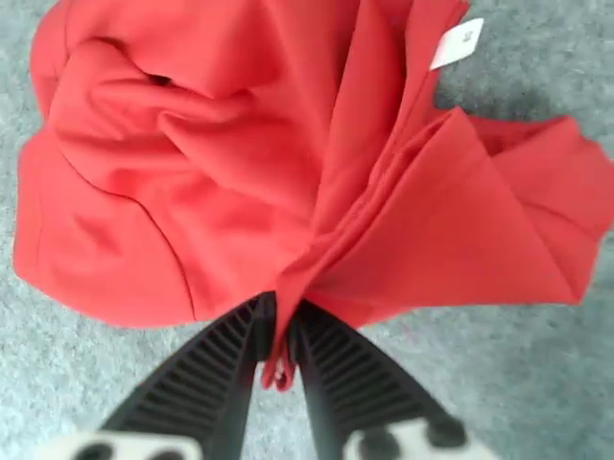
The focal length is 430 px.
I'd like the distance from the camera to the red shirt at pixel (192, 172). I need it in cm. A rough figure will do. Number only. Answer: 20
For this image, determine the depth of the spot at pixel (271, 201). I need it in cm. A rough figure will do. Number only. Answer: 19
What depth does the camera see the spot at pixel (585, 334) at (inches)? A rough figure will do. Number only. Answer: 8
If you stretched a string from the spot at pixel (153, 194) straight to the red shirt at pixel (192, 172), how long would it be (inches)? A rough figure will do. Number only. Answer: 1
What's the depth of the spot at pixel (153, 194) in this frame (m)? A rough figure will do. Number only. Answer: 0.20
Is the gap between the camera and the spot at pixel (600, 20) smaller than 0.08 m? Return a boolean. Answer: false
